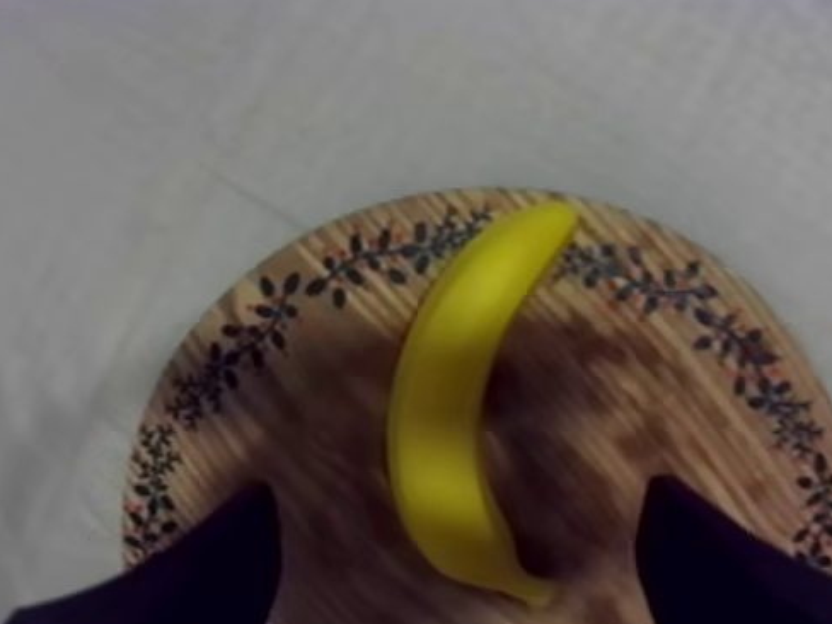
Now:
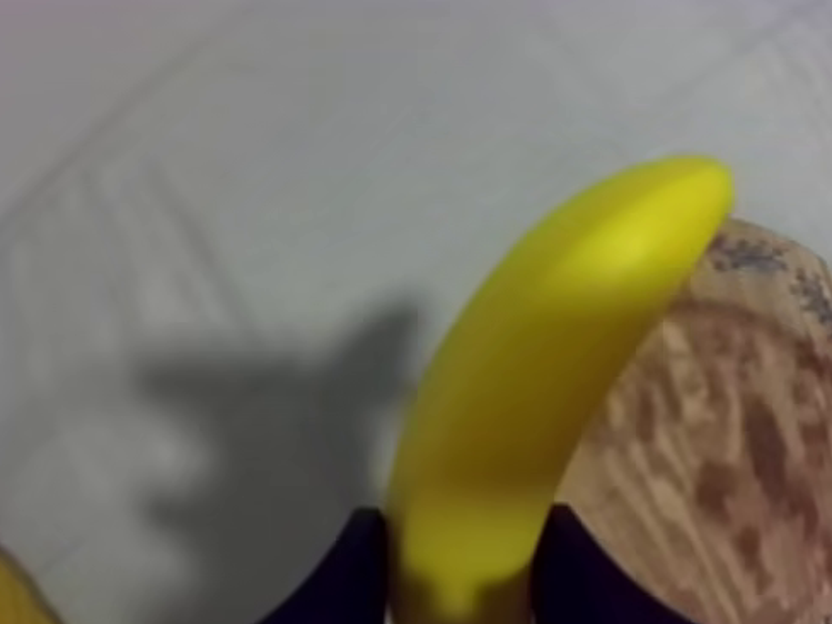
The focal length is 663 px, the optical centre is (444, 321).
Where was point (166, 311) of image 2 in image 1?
out of view
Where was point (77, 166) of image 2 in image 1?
out of view
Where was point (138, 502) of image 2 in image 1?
out of view
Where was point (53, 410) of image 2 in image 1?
out of view
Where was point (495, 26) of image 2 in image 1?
[94, 158]
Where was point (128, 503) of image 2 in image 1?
out of view
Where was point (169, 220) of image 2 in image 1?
out of view
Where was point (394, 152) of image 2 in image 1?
[53, 358]
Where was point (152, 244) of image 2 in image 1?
out of view
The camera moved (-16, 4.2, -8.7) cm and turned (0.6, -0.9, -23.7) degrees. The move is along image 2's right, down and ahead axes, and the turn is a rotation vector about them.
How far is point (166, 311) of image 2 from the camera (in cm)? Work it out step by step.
Match in image 1: out of view, so can't triangulate
Estimated depth ≈ 39.9 cm
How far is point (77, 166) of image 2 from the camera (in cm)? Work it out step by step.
Match in image 1: out of view, so can't triangulate
Estimated depth ≈ 40.8 cm
